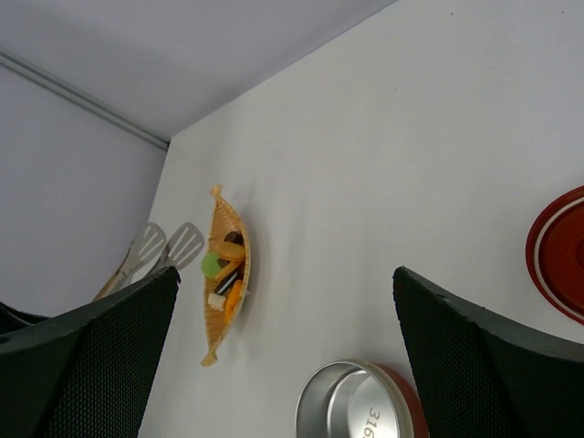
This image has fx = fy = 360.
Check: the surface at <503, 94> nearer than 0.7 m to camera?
yes
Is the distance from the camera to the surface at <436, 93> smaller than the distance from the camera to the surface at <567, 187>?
no
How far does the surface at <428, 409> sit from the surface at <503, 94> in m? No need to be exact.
approx. 0.37 m
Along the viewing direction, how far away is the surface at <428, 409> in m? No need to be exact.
approx. 0.11 m
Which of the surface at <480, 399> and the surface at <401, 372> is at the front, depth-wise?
the surface at <480, 399>
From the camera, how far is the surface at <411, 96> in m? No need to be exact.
approx. 0.45 m
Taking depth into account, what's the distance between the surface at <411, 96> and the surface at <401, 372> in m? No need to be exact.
approx. 0.33 m
